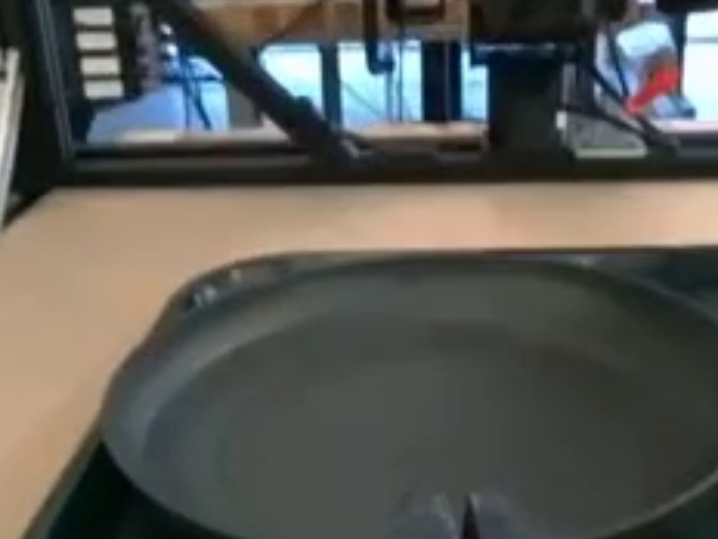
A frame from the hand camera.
Prompt: What's the z-distance of point column 406, row 298 from the camera? In inches, please. Just the number.
Response: 20.1

Prompt: Tell me the distance between point column 41, row 320 and point column 406, row 298. In inches, please. Just the number.
Response: 8.0

Prompt: Range to point column 697, row 388? In inches, please. Just the number.
Response: 16.1

Prompt: From this vantage point, how far off is point column 670, row 515? In inches, please. Just the number.
Response: 12.2

Prompt: Checking: how far is point column 51, row 255 from my camera right now? In inches, please. Just the number.
Response: 25.6

Prompt: Find the distance between point column 128, row 391 and the camera. In inches, please. Just the number.
Response: 15.8

Prompt: i need the depth for point column 41, row 320
In inches, please. Just the number.
Response: 21.9

